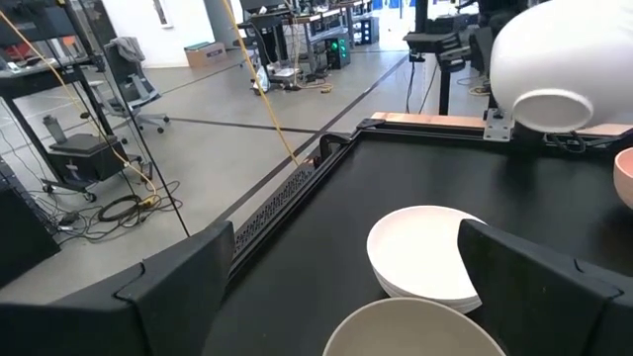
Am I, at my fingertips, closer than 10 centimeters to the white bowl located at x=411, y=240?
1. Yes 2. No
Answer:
2
